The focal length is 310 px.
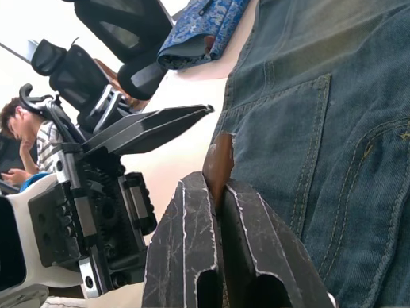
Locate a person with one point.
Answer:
[16,128]

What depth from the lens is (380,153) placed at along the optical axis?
0.214m

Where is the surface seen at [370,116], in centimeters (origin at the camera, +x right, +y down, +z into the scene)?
(12.3, -2.8, 23.4)

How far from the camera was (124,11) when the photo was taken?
110.8cm

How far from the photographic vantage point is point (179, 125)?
6.17 inches

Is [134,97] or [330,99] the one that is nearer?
[330,99]

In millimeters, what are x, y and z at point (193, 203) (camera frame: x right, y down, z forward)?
(-3, 12, 75)

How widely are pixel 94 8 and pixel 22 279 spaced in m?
1.248

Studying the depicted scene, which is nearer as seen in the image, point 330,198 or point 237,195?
point 237,195

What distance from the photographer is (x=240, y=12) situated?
0.527 meters

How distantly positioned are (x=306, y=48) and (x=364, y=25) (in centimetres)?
6.5

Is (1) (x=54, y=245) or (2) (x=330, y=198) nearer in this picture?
(1) (x=54, y=245)

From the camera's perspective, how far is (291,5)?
41.9cm

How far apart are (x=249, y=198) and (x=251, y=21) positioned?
0.480 meters

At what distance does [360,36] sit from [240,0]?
297 millimetres

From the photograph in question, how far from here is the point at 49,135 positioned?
1516 mm

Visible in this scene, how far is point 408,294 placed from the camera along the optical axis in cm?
16.3

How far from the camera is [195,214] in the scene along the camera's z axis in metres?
0.071
